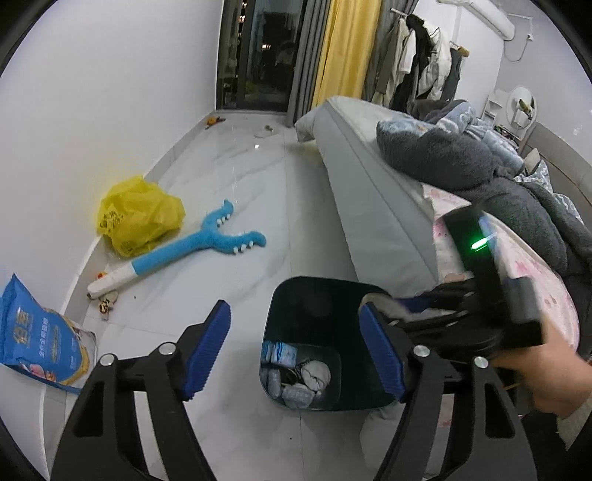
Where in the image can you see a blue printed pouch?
[40,340]

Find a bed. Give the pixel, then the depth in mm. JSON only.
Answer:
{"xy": [370, 192], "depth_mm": 502}

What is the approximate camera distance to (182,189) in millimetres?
991

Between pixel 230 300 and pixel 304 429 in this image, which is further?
pixel 230 300

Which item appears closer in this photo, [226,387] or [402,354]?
[402,354]

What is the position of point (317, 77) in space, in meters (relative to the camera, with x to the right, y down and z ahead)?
(0.186, -1.369, 1.482)

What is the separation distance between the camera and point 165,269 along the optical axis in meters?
0.67

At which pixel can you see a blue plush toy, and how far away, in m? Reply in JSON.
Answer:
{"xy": [192, 248], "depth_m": 0.714}

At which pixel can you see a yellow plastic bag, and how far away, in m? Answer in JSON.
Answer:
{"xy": [136, 218], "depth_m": 0.622}

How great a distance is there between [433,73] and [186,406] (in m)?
2.60

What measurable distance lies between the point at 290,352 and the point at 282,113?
6.960 feet

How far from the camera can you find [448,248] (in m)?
0.27

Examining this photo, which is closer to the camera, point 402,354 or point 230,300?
point 402,354

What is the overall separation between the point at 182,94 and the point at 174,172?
22.07 inches

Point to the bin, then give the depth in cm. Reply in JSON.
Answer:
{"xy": [296, 303], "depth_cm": 42.7}

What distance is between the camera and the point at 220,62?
5.110 feet

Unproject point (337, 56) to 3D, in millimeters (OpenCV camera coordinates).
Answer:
(349, -1533, 1343)

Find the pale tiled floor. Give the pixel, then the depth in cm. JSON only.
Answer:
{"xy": [258, 207], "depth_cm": 96.1}

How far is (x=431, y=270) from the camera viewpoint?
0.953 feet

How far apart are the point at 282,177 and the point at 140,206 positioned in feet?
2.39

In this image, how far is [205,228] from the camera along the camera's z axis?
2.510 feet

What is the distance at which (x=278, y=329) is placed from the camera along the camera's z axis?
1.600ft

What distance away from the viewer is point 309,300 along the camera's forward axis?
1.400 feet
